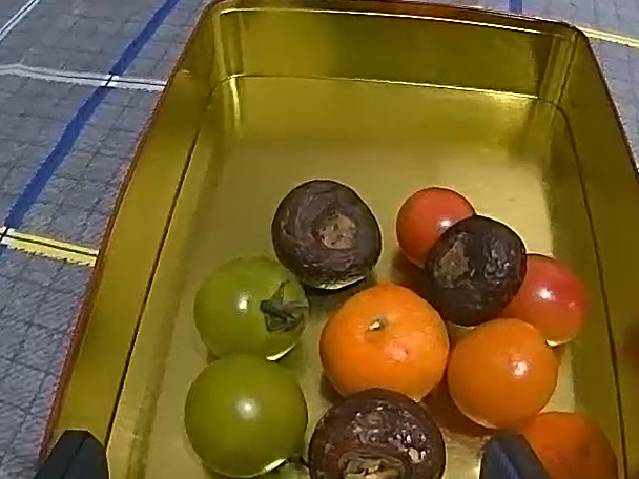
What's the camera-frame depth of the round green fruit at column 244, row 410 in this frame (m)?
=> Close to 0.180 meters.
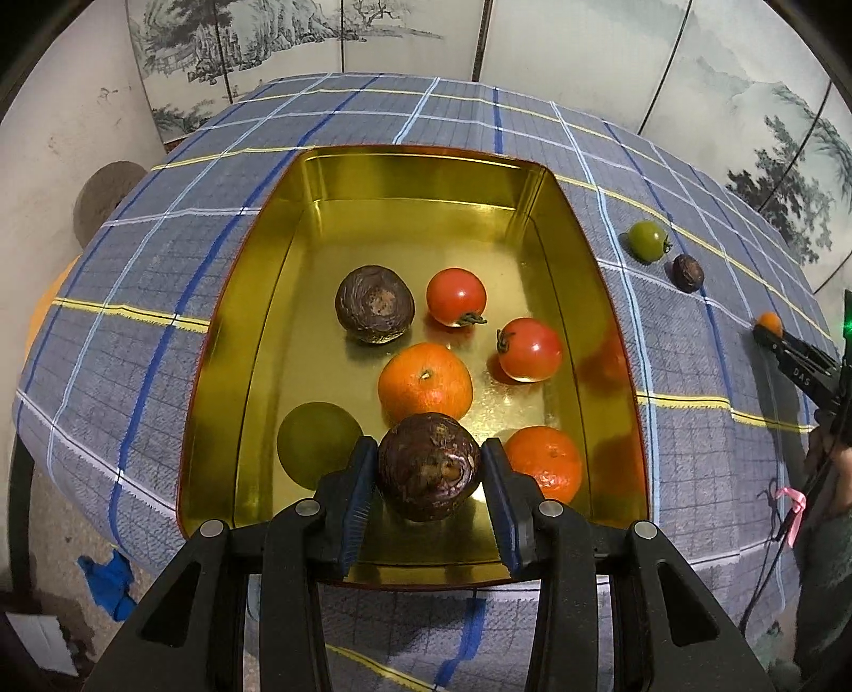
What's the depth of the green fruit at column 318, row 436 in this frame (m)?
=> Close to 0.116 meters.
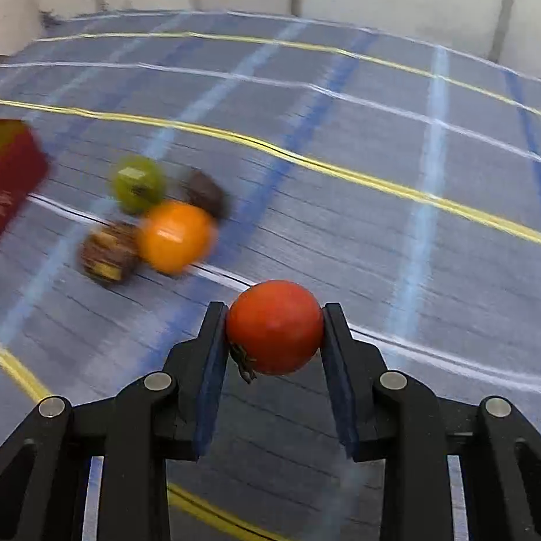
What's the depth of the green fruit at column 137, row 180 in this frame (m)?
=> Close to 0.206 meters.
